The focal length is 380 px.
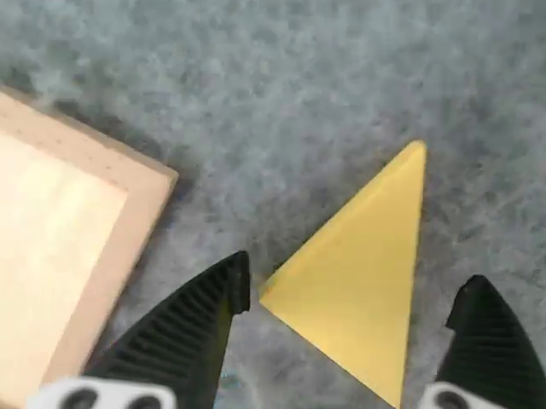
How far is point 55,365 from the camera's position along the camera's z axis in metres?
0.128

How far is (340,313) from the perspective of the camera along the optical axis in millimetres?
123

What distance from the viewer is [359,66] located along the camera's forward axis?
11.6 centimetres

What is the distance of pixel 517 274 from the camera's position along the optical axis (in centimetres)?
13.7

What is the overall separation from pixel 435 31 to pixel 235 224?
85 mm

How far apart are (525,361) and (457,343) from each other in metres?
0.013

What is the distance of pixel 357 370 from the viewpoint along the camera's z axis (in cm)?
13.0

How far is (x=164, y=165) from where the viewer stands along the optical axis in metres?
0.119

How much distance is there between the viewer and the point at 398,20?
0.112m

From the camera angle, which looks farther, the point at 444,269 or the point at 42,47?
the point at 444,269

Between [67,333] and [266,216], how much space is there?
7.5cm

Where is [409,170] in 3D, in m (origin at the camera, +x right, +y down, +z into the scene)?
(0.038, -0.010, 0.113)

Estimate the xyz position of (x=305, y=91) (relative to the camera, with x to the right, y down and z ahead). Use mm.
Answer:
(8, -34, 117)

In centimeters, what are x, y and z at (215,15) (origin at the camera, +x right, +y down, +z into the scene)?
(-1.9, -5.4, 11.0)

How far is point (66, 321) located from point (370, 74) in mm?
130

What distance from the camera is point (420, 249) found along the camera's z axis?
0.436 feet

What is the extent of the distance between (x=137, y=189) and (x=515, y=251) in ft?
0.417

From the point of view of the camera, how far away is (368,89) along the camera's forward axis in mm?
118

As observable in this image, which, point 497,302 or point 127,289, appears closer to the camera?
point 497,302

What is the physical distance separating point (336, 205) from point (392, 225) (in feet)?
0.067

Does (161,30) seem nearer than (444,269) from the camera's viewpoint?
Yes
